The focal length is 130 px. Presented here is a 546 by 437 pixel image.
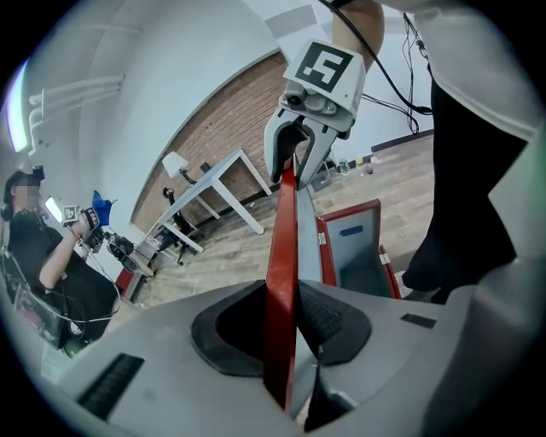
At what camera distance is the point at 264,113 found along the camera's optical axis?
116.3 cm

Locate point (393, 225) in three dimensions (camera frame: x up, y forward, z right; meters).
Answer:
(-0.055, 0.670, 0.767)

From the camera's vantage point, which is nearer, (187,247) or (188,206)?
(187,247)

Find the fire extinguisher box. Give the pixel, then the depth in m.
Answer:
(357, 257), 0.478 m

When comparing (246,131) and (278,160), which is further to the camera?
(246,131)

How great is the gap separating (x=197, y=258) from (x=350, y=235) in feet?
6.489

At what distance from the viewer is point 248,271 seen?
1.054m

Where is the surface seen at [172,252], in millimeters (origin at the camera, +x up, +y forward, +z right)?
(-656, 2000, -1940)

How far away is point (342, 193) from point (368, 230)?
0.855 metres

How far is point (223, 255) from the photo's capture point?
4.628 ft

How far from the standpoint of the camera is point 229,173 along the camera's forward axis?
169.2 cm

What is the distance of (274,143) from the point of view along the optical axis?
18.3cm

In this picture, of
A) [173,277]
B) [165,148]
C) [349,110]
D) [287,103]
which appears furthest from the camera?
[173,277]

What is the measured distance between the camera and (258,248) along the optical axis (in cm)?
119.2

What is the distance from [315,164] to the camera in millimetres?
166

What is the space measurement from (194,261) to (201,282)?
1.691 ft

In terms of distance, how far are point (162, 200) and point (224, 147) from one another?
183.3 centimetres

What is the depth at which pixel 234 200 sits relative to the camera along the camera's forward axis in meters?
1.065
